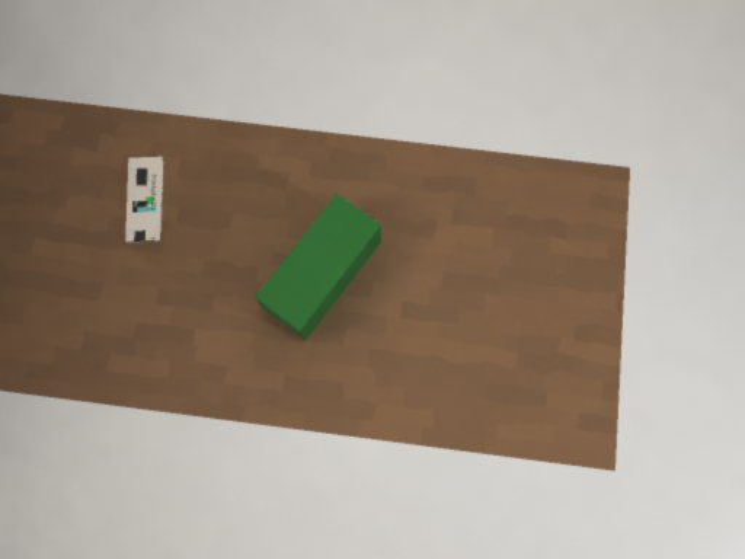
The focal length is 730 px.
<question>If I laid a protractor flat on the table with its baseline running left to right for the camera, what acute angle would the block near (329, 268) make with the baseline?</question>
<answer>54 deg</answer>
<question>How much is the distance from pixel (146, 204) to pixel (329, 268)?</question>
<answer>20.9 centimetres</answer>
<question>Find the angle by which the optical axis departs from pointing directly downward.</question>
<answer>14 deg</answer>
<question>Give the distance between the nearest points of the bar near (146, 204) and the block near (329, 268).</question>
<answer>12.3 centimetres</answer>
